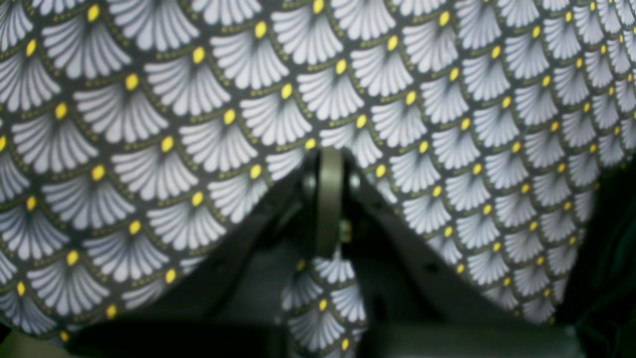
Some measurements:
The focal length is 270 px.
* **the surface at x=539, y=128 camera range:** 15.5 cm
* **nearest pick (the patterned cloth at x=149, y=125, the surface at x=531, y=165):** the patterned cloth at x=149, y=125
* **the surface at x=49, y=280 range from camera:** 11.1 cm
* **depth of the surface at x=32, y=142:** 10.2 cm
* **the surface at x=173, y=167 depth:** 11.6 cm
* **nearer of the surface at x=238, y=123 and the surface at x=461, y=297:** the surface at x=461, y=297
